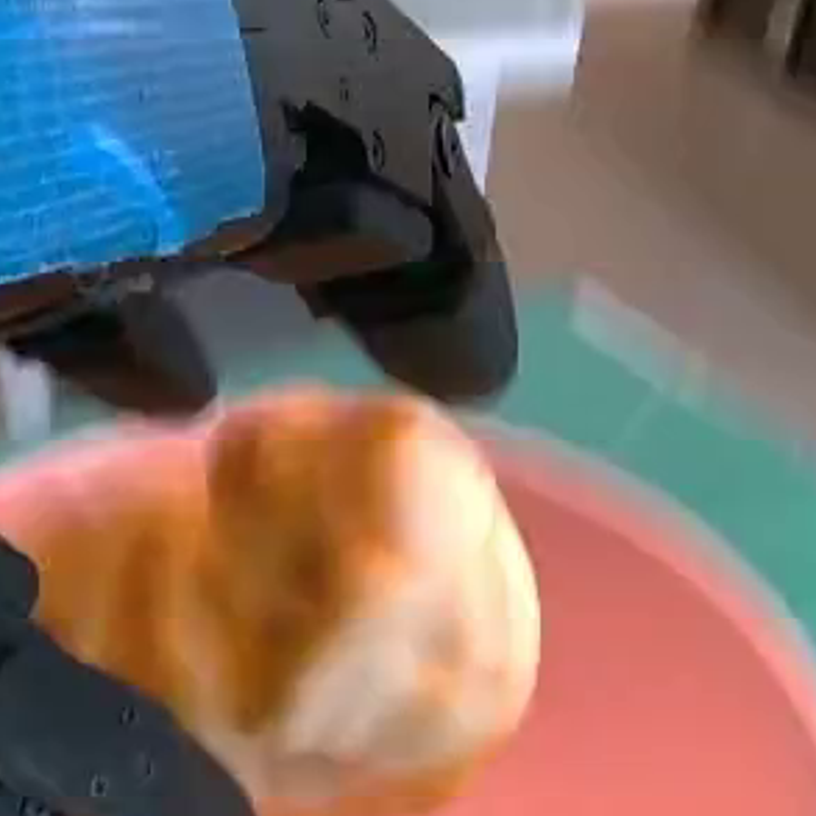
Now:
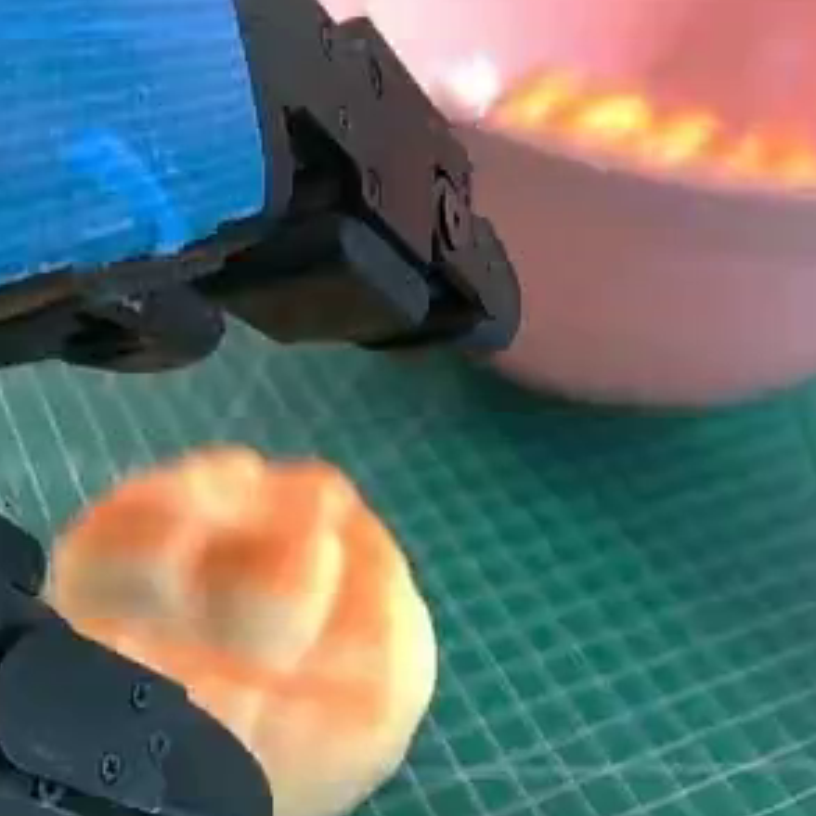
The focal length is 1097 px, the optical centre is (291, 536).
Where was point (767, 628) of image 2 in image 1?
out of view
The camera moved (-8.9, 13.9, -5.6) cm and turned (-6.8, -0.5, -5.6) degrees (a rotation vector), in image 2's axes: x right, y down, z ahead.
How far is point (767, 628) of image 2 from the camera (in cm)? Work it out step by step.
Match in image 1: out of view, so can't triangulate
Depth by eye ≈ 24.9 cm
